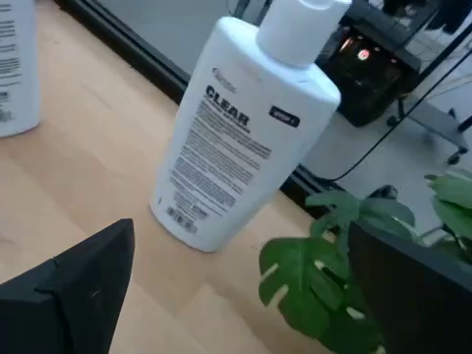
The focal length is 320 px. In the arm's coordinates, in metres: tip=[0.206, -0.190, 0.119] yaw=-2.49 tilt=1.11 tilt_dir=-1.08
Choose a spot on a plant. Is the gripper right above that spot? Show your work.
Plant: at (306, 279)
Going straight down, the gripper lands at: (169, 333)
Error right in the picture: about 0.055 m
Error up in the picture: about 0.011 m
Picture right, in the arm's axes = (cos(yaw), sin(yaw)) = (cos(-2.49), sin(-2.49)) = (-0.795, -0.606)
Picture up, in the arm's axes = (-sin(yaw), cos(yaw)) = (0.606, -0.795)
Move = error right * picture right + error up * picture up = 0.055 * (-0.795, -0.606) + 0.011 * (0.606, -0.795) = (-0.037, -0.042) m
Target = tip + move = (0.206, -0.190) + (-0.037, -0.042) = (0.169, -0.232) m
Distance to move = sqrt((-0.037)^2 + (-0.042)^2) = 0.056 m
Lined up (within 0.02 m)? 0.056 >= 0.02, so no
